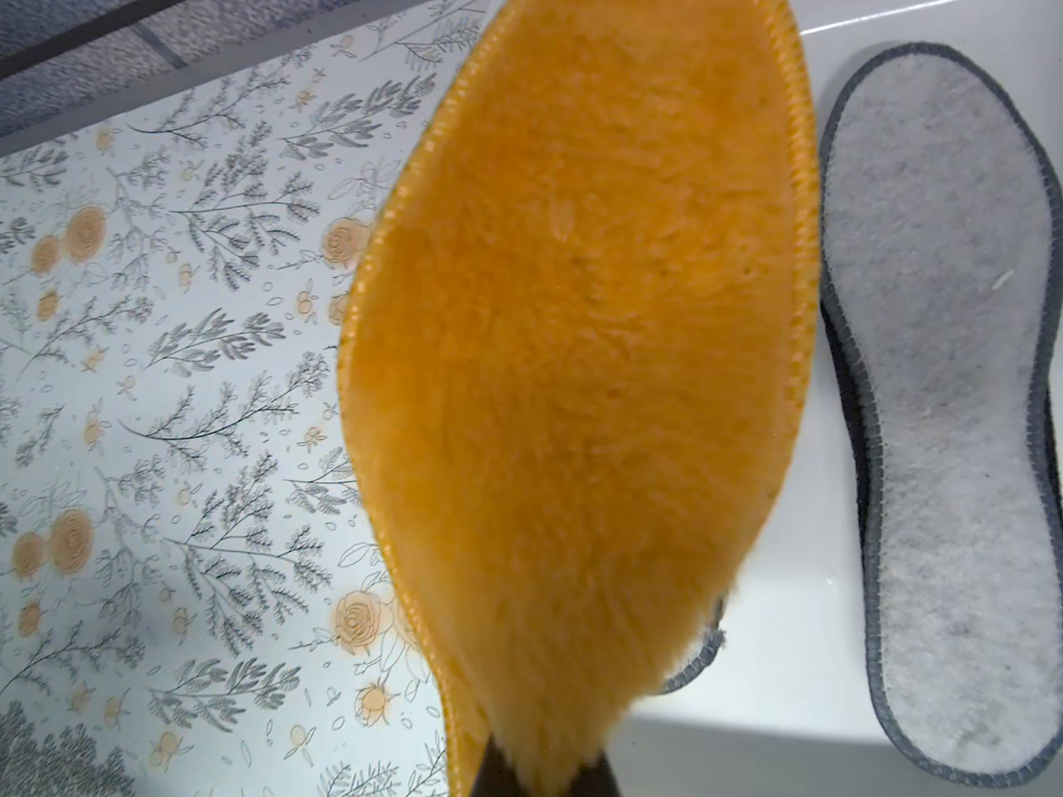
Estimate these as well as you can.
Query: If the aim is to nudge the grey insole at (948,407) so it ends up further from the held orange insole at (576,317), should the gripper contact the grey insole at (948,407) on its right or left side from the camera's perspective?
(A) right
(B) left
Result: (B)
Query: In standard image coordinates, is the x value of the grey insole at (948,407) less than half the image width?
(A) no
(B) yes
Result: (A)
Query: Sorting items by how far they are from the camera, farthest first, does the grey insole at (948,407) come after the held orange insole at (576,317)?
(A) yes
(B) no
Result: (B)
